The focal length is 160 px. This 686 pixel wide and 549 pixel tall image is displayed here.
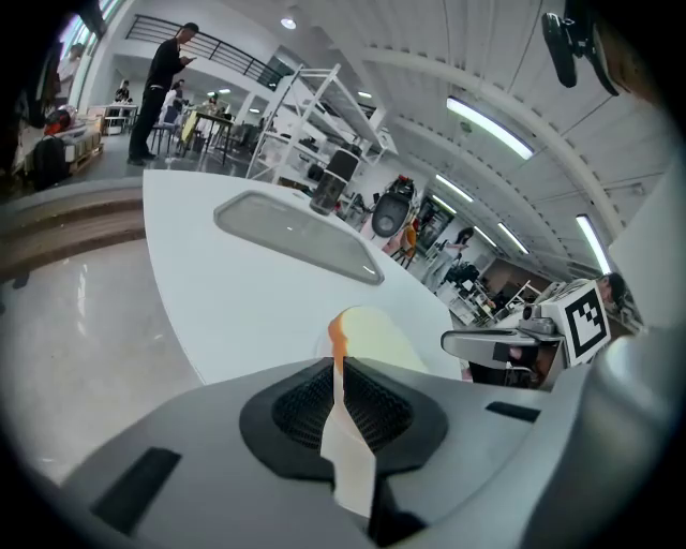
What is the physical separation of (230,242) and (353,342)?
0.696 feet

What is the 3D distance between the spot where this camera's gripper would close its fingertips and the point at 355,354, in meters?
0.038

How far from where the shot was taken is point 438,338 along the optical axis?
30.7 centimetres

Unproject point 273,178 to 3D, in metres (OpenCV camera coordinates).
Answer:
(-0.739, -1.078, 1.566)

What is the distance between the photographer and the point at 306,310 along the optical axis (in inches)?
7.55

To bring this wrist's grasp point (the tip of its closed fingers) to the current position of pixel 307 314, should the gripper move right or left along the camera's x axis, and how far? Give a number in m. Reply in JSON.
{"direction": "left", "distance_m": 0.048}

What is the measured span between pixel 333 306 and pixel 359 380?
14.2 cm

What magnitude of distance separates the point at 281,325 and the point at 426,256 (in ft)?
16.605

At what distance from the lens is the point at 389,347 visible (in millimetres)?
162

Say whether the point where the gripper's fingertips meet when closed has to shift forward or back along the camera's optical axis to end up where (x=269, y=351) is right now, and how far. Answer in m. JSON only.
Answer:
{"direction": "forward", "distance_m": 0.021}

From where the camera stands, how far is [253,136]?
9.681 feet

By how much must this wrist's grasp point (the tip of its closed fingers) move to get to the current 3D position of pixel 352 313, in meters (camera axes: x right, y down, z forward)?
(0.005, -0.011, 0.067)

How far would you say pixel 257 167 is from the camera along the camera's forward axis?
175.7 cm

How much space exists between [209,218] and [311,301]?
22.1 cm

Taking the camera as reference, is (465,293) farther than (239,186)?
Yes

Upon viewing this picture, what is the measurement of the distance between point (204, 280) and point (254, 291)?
0.186 ft

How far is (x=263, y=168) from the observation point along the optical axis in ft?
5.779

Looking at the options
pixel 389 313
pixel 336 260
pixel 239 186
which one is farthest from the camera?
pixel 239 186

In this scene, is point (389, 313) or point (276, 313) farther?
point (389, 313)

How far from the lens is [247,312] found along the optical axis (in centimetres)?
14.7

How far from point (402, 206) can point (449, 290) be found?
8.932ft

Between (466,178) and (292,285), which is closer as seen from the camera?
(292,285)

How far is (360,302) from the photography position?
0.264 metres

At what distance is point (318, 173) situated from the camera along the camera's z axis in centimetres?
276.5

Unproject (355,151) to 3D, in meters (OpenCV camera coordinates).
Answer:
(0.046, -0.397, 0.444)

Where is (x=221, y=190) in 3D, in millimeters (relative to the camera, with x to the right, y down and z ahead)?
(-286, -206, 311)

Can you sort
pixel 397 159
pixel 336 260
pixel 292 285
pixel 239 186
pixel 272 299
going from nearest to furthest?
pixel 272 299 → pixel 292 285 → pixel 336 260 → pixel 239 186 → pixel 397 159
